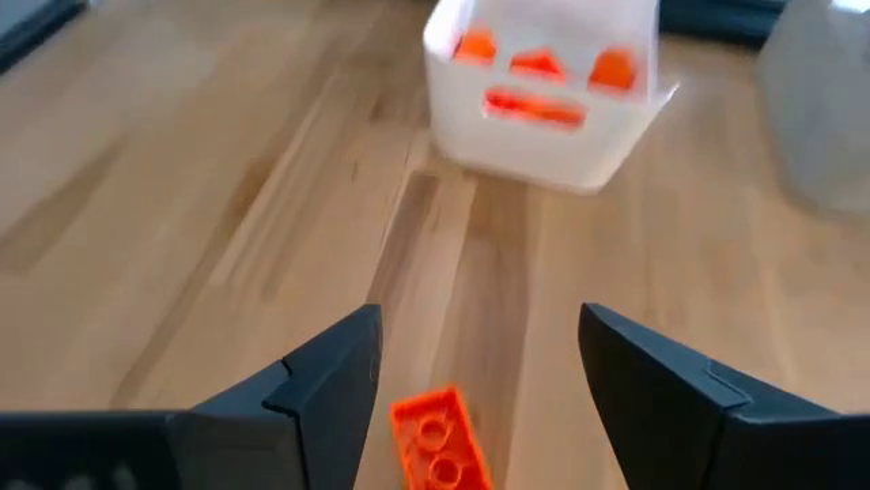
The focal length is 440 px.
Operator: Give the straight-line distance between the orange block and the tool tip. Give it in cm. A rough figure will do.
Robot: Something like 9 cm.
